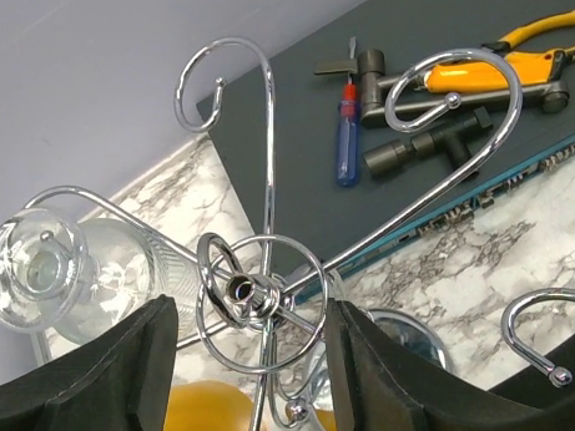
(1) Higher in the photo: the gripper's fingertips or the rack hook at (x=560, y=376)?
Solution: The gripper's fingertips are higher in the photo.
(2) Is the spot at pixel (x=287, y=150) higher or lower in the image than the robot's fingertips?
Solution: The spot at pixel (x=287, y=150) is higher in the image.
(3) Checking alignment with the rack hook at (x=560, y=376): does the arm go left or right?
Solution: Going by the photo, right.
